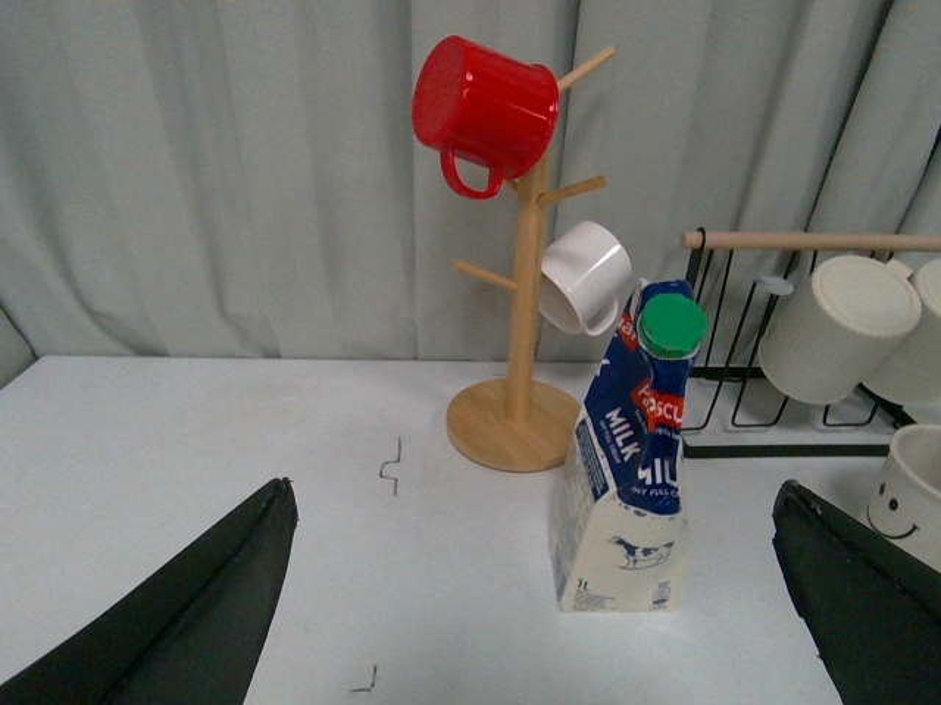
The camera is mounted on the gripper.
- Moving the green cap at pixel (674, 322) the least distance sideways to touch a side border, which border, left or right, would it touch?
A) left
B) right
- B
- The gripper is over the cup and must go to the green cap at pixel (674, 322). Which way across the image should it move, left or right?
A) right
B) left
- A
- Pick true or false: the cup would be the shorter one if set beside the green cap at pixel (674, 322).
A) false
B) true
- A
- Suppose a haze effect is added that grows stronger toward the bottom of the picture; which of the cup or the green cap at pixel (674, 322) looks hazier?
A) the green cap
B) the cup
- A
